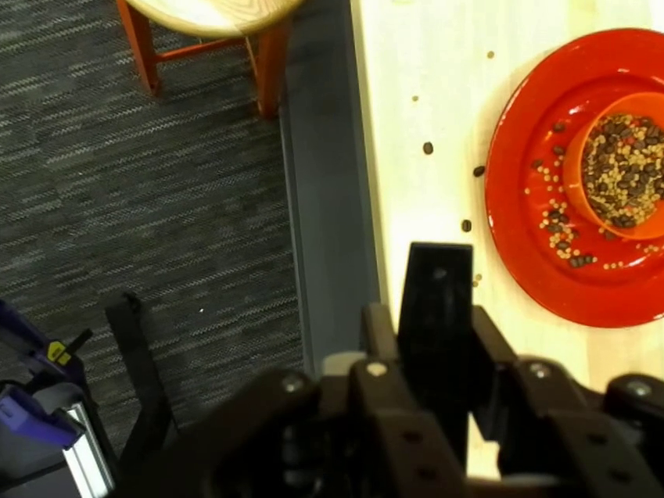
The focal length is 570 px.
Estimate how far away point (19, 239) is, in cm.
142.0
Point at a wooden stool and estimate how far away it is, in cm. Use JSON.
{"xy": [265, 22], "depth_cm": 77.8}
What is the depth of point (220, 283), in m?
1.50
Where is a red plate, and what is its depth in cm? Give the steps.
Pixel: (616, 63)
Edges: (605, 326), (636, 30)
Span in pixels = sqrt((636 - 605)^2 + (326 - 30)^2) = 298 px
Physical span: about 25.8 cm
Depth = focal length * physical span / span in pixels = 570 * 25.8 / 298 = 49.3 cm
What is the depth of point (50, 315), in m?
1.45
